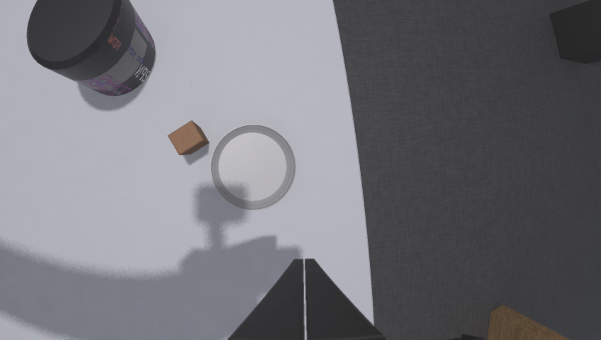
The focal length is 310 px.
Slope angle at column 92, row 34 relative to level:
0°
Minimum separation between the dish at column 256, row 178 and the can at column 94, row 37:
9.1 cm
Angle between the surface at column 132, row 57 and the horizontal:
90°
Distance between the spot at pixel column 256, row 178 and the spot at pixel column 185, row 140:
9.1 cm
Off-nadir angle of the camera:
14°
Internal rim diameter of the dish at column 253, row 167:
7.4 cm
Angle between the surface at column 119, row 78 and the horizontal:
90°
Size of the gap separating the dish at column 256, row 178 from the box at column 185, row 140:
0.7 cm
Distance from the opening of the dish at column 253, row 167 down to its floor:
1.1 cm
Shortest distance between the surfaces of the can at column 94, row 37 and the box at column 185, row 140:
6.5 cm
